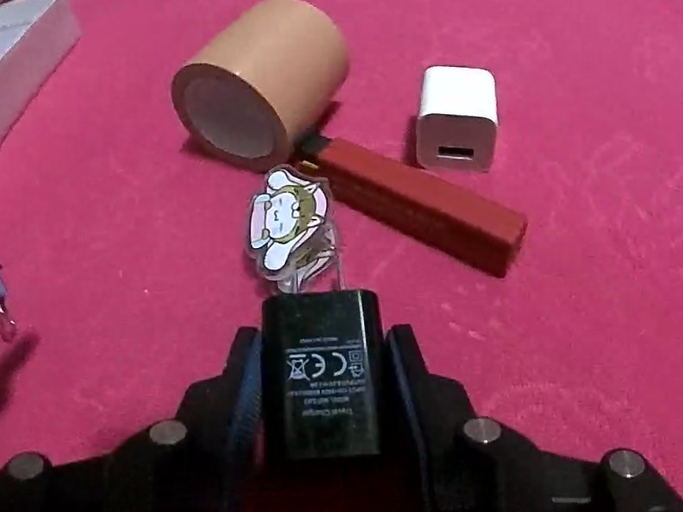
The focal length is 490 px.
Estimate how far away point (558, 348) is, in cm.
11.9
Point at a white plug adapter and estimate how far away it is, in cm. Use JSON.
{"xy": [458, 119], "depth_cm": 15.0}
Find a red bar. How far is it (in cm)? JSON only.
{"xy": [425, 209], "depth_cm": 14.0}
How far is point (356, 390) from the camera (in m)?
0.104
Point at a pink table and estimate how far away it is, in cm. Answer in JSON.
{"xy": [645, 233], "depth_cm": 13.7}
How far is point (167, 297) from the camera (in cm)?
15.1
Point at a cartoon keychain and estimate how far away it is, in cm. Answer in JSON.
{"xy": [291, 225], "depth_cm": 14.1}
